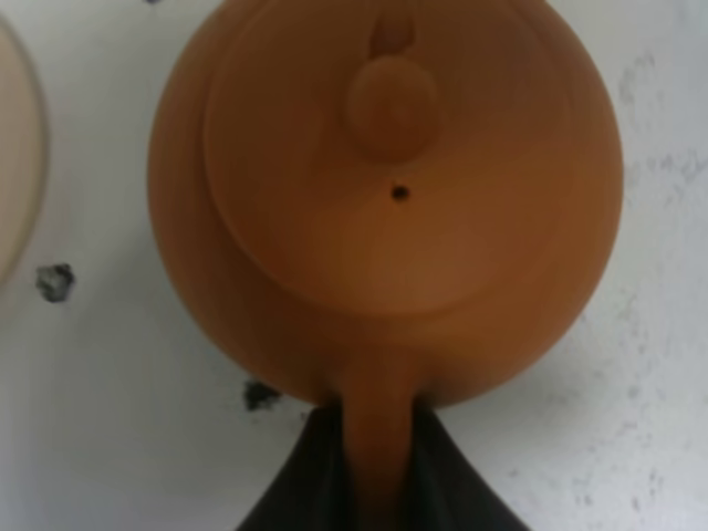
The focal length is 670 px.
<question>What's the z-distance of the spot at pixel (185, 24) from the camera in m?</question>
<answer>Approx. 0.184 meters</answer>
<question>Tell me the distance from the viewpoint to the spot at pixel (663, 131). [m]</question>
<answer>Approx. 0.167 meters</answer>
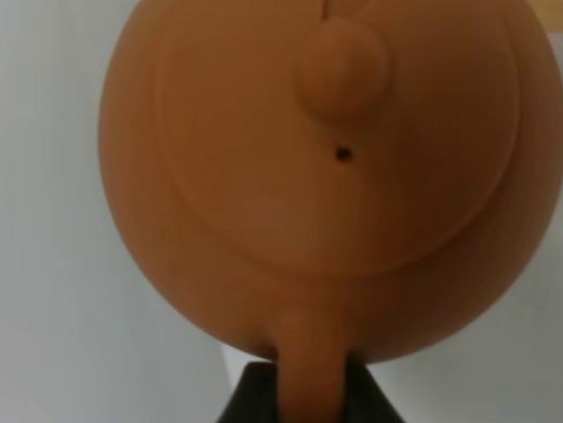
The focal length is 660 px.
<question>What's the z-distance of the spot at pixel (131, 356) from the camera in m?</question>
<answer>Approx. 0.328 meters</answer>
<question>Tell me the distance from the viewpoint to the spot at pixel (374, 113). [m]</question>
<answer>Approx. 0.090 meters</answer>
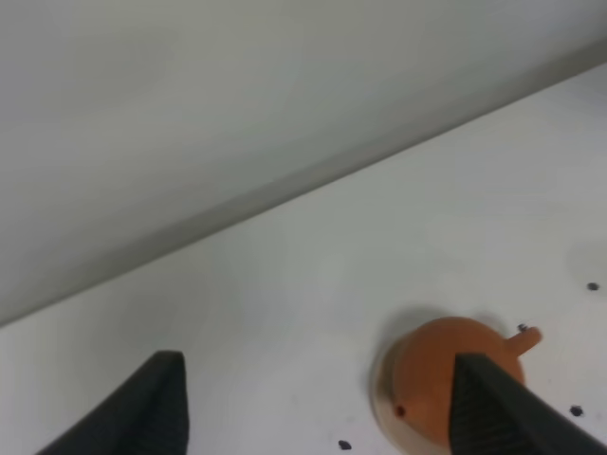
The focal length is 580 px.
<question>What's the z-distance of the spot at pixel (376, 118) from the camera in m?</question>
<answer>Approx. 0.568 meters</answer>
<question>Tell me the distance from the viewpoint to the spot at pixel (229, 175). [m]</question>
<answer>Approx. 0.522 meters</answer>
